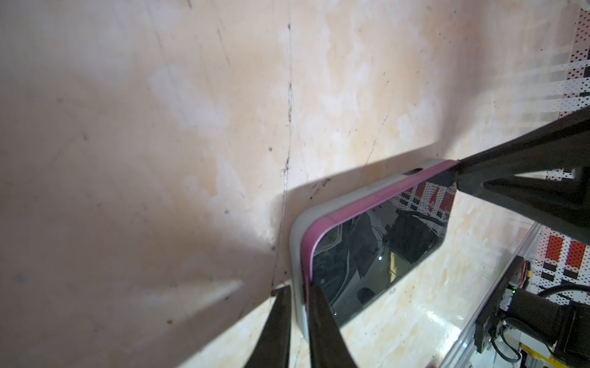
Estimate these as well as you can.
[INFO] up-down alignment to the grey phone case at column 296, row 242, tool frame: up: 2.2 centimetres
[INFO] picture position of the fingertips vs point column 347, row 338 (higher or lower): higher
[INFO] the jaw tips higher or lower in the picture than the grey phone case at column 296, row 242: lower
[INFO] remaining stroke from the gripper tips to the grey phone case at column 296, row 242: 1.1 centimetres
